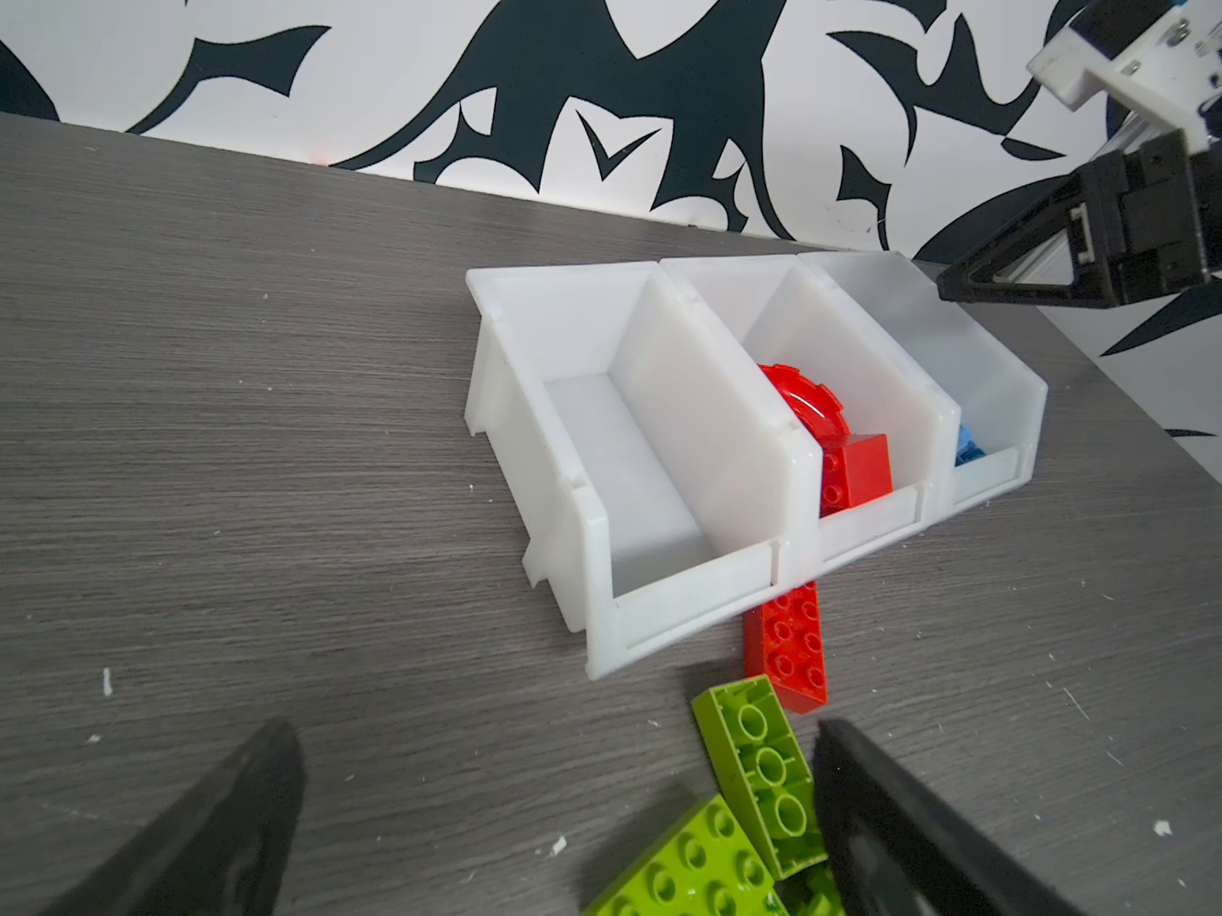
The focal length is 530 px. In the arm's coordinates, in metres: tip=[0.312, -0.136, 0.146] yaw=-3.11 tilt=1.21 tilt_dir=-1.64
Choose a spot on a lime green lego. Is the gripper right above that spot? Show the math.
Lime green lego: pixel (765, 780)
Going straight down, the gripper lands at: (452, 860)
Gap right in the image ≈ 0.121 m
Gap up in the image ≈ 0.023 m
Image right, in the arm's axes = (cos(yaw), sin(yaw)) = (cos(-3.11), sin(-3.11)) = (-1.000, -0.032)
Image up, in the arm's axes = (-sin(yaw), cos(yaw)) = (0.032, -1.000)
Move = gap right · image right + gap up · image up = 0.121 · (-1.000, -0.032) + 0.023 · (0.032, -1.000) = (-0.120, -0.027) m
New position = tip + move = (0.312, -0.136) + (-0.120, -0.027) = (0.192, -0.163) m
Length of the move = √((-0.120)² + (-0.027)²) = 0.123 m
Lined up (within 0.02 m)? 0.123 ≥ 0.02, so no
